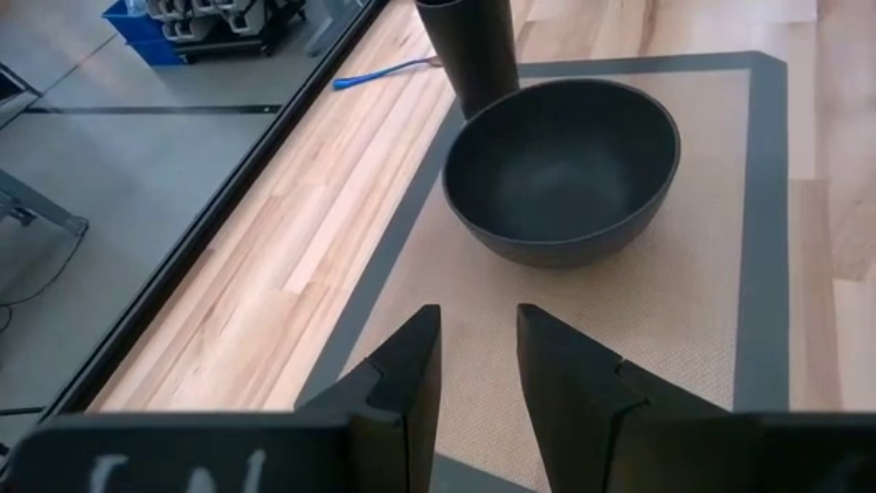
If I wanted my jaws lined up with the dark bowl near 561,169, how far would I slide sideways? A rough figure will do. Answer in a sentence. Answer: The left/right gap between the gripper fingers and the dark bowl near 561,169 measures 8 centimetres right.
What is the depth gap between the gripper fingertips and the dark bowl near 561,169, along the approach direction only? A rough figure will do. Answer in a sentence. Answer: Along the tool axis, the dark bowl near 561,169 sits beyond the tool tip by 25 centimetres.
